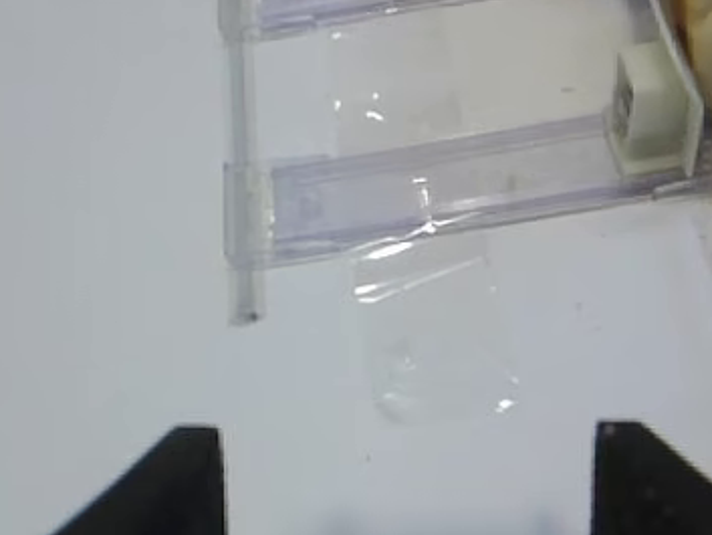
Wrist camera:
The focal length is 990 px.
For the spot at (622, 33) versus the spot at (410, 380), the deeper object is the spot at (622, 33).
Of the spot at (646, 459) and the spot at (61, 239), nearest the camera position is the spot at (646, 459).
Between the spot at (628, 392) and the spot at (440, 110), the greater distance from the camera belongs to the spot at (440, 110).
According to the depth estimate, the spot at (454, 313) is 30.8 centimeters from the camera.
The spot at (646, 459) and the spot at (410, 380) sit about 19.7 centimeters from each other.
